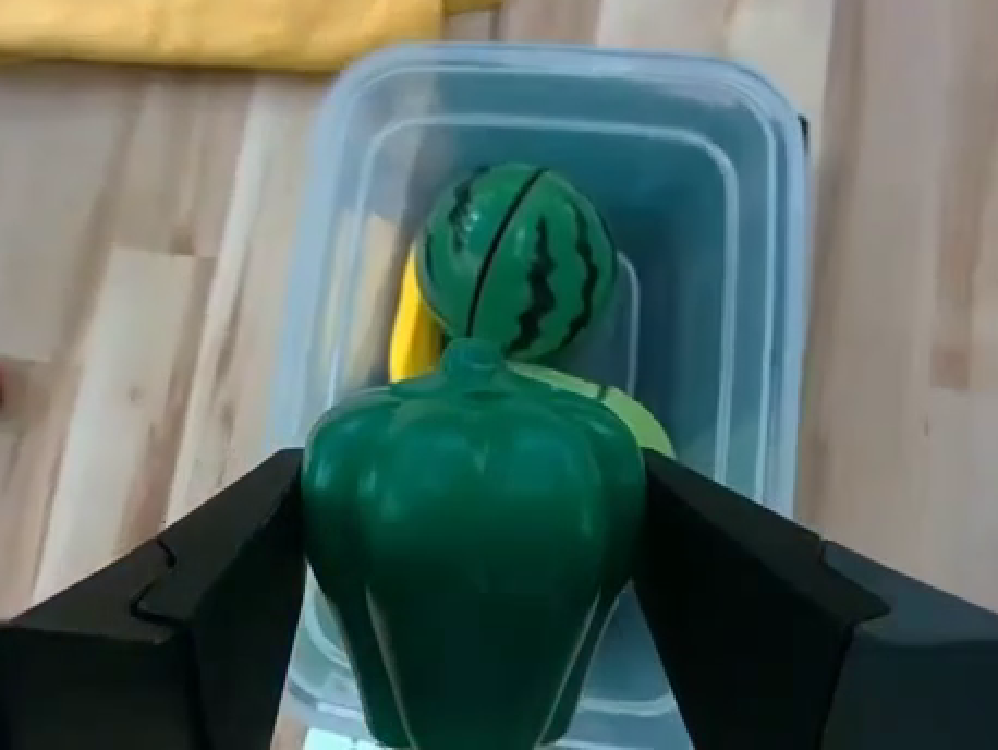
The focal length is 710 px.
The true width of the striped watermelon is 6 centimetres.
Measured point to point, the tupperware at (759, 225) and the green pepper at (463, 543) are 14 centimetres apart.
Of the green pepper and the tupperware, the one farther from the camera is the tupperware.
